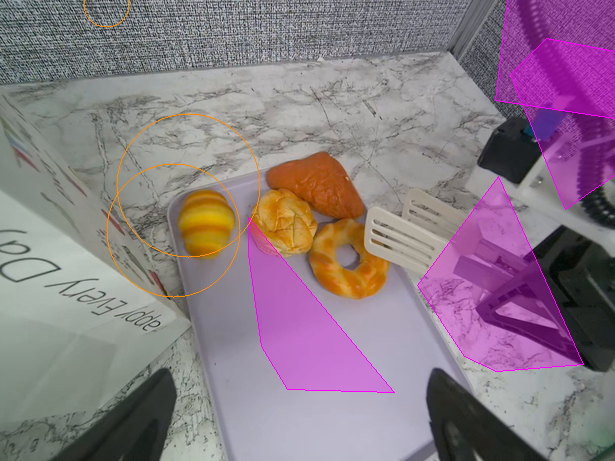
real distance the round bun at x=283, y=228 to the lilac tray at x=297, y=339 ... 13 centimetres
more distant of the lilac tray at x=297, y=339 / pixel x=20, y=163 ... The lilac tray at x=297, y=339
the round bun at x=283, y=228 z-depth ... 32 centimetres
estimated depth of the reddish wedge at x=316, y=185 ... 35 centimetres
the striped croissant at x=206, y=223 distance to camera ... 30 centimetres
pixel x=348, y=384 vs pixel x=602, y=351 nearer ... Pixel x=602, y=351
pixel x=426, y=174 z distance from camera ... 45 centimetres
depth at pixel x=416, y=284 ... 36 centimetres
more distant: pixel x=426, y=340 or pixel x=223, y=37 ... Pixel x=223, y=37
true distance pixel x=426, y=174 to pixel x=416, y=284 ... 19 centimetres
